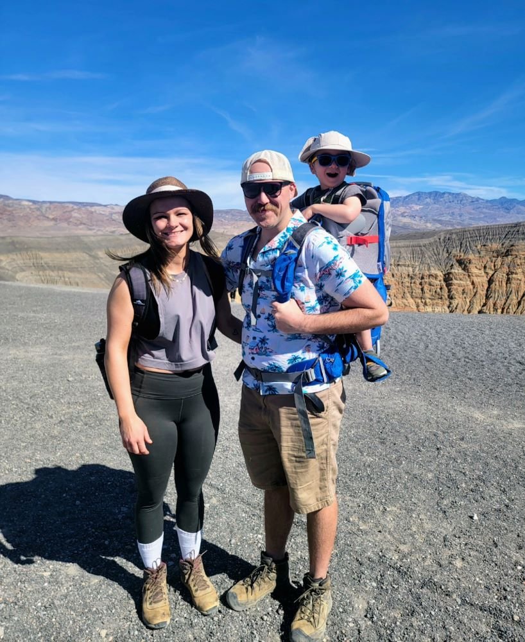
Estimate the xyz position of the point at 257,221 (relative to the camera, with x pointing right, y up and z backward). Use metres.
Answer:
(-0.03, 0.49, -2.23)

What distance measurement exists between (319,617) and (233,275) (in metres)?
1.94

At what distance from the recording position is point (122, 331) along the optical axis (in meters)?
2.20

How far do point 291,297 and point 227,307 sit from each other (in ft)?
1.90

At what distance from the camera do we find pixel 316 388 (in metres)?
2.27

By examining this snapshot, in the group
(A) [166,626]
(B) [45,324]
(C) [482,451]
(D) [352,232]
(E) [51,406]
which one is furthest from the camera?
(B) [45,324]

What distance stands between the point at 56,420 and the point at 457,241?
37.1m

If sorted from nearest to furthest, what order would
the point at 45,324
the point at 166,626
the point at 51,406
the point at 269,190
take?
the point at 269,190 < the point at 166,626 < the point at 51,406 < the point at 45,324

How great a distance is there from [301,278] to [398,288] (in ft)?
106

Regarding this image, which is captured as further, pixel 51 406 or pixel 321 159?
pixel 51 406

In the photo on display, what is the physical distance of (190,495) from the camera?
2.63 meters

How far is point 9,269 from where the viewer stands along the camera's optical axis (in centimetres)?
4419

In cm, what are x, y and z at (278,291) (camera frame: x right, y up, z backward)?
(7, 14, -211)

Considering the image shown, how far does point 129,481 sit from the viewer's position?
13.8 ft

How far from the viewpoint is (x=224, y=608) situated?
8.86 feet

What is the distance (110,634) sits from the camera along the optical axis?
248 cm

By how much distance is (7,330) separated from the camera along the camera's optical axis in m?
10.2

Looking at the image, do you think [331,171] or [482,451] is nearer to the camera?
[331,171]

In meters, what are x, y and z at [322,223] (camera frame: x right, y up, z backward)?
(0.41, 0.67, -3.15)

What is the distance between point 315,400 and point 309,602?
1210 millimetres

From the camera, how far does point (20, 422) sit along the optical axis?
544cm

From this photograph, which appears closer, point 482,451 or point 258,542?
point 258,542

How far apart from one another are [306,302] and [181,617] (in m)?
1.96
